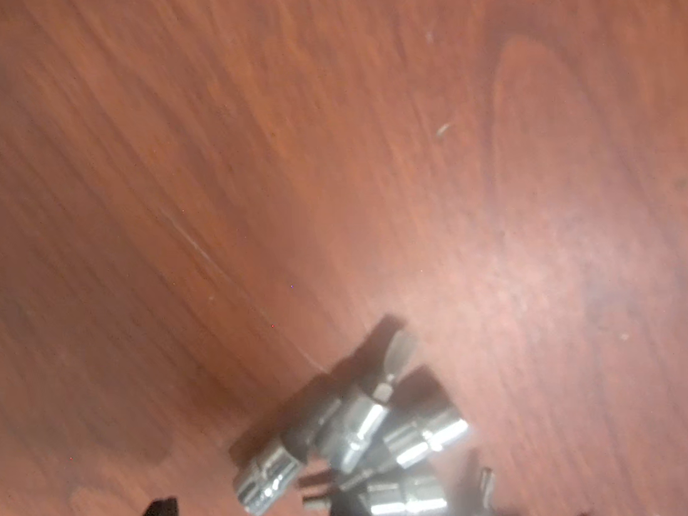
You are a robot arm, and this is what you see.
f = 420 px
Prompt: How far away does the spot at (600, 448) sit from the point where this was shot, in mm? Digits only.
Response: 123

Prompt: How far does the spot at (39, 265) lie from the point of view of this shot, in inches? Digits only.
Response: 3.3

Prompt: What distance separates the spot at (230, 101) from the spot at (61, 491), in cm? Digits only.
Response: 10.6

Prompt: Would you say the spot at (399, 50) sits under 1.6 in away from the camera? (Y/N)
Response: N

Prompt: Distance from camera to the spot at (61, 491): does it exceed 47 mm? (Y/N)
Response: Y

